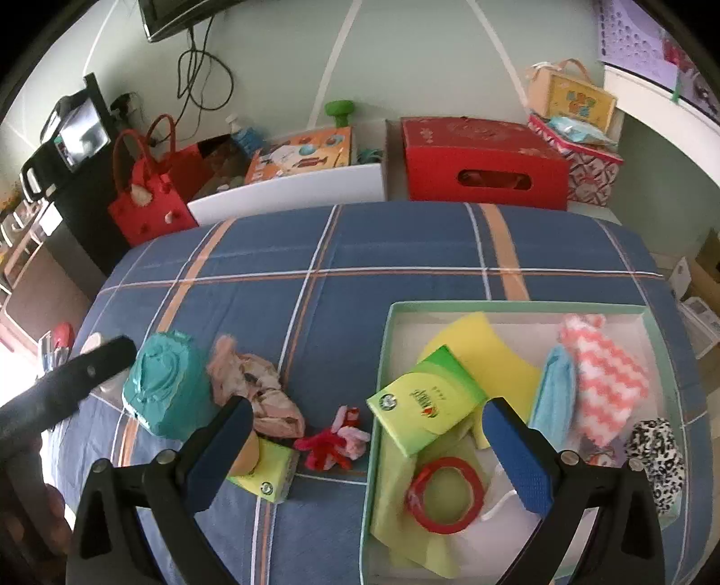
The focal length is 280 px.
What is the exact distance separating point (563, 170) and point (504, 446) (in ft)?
1.817

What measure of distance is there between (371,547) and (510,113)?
85.3 cm

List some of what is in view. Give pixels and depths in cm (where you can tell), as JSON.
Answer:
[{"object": "green packet", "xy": [428, 401], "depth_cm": 16.2}, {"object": "light blue cloth", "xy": [554, 387], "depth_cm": 14.9}, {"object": "green-rimmed tray", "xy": [518, 306], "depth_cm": 22.1}, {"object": "red ring", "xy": [446, 495]}, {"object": "yellow sponge", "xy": [491, 356], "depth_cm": 19.3}, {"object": "leopard-print scrunchie", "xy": [657, 455]}]

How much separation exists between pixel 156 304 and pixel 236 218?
234mm

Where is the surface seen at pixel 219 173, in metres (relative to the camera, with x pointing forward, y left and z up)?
(0.552, 0.360, 0.359)

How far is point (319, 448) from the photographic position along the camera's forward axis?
18.6 cm

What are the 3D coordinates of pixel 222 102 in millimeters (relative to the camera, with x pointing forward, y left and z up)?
(504, 384, 581)

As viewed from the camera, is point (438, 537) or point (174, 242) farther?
point (174, 242)

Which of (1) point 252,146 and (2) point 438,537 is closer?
(2) point 438,537

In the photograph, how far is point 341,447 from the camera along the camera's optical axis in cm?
18.7

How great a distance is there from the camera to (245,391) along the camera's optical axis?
0.666 feet

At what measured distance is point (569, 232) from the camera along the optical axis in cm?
30.4

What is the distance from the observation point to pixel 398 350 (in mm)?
241

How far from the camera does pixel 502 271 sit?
280 millimetres

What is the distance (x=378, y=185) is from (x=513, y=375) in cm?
36.3

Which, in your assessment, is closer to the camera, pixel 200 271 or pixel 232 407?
pixel 232 407

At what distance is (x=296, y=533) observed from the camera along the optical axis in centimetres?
16.4

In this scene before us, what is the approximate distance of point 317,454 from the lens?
184 millimetres
